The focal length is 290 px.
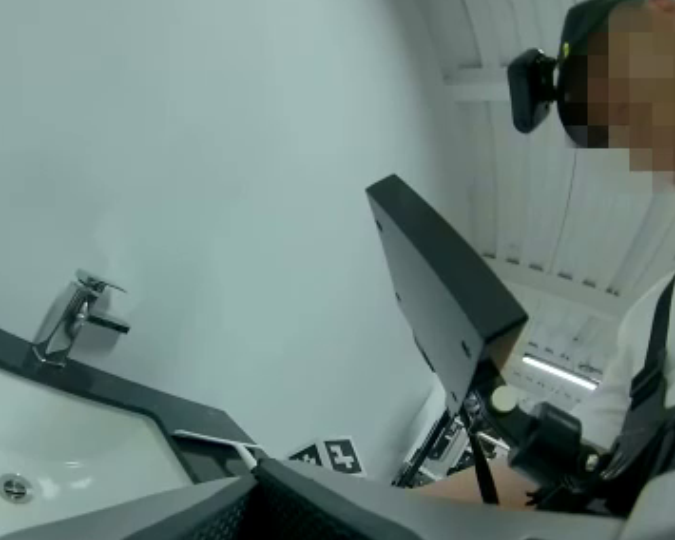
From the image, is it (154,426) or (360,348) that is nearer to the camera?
(154,426)

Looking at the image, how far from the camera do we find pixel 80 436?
0.24m

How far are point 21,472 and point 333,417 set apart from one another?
4.045ft

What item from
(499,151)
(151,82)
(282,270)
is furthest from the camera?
(499,151)

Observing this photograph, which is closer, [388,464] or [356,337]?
[356,337]

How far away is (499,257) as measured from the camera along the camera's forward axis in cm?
256.3

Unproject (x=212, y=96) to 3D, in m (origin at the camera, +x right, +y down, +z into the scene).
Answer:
(-0.239, -0.378, 0.536)

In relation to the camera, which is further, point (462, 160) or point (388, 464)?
point (388, 464)

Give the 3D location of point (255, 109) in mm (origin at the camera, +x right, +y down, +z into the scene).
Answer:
(-171, -383, 631)

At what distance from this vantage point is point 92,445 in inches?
9.48

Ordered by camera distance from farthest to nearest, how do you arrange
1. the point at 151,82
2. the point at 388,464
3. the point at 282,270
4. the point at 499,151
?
the point at 388,464, the point at 499,151, the point at 282,270, the point at 151,82

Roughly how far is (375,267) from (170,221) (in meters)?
0.85

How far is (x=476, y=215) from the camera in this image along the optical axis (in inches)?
93.15

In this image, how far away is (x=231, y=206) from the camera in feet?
2.04

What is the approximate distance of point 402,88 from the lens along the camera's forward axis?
3.799 feet

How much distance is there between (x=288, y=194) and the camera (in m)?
0.76

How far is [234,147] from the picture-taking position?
60.6 centimetres

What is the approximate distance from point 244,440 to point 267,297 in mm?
380

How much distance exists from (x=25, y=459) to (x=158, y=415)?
27.9 cm

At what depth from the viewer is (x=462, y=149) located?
1.86 meters

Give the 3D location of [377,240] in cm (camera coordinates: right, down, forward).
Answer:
(15.7, -11.6, 117.5)

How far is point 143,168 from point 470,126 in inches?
77.09

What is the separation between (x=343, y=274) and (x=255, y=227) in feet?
1.39
